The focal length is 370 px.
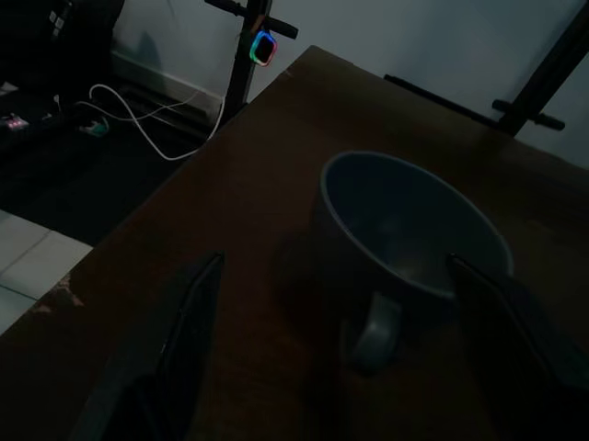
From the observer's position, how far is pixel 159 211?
0.674 ft

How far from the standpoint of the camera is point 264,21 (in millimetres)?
958

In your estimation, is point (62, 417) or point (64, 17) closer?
point (62, 417)

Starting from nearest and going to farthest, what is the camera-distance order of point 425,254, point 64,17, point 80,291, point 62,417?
point 62,417, point 80,291, point 425,254, point 64,17

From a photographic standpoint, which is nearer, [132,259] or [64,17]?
[132,259]

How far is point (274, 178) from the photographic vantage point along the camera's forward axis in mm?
267

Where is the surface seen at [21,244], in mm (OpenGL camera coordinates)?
(-658, -69, -917)

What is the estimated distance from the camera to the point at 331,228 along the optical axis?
0.488ft

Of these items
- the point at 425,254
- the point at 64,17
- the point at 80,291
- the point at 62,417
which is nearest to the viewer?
the point at 62,417

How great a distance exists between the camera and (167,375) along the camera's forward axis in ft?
0.21

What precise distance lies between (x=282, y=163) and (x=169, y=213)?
0.11 metres

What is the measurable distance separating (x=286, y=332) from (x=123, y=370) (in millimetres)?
118

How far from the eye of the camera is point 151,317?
0.07 meters

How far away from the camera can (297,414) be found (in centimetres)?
14.7

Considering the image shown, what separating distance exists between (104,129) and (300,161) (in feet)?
3.85

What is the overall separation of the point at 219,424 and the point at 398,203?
0.466 ft

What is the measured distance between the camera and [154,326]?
7.0 cm

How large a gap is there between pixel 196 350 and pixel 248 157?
0.21 meters

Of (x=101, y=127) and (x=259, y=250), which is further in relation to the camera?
(x=101, y=127)

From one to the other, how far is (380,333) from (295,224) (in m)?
0.12

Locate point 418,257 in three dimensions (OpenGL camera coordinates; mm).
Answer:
(70, -23, -208)

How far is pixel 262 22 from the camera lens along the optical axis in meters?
0.96

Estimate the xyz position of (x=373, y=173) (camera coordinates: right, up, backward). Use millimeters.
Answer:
(44, 23, -202)
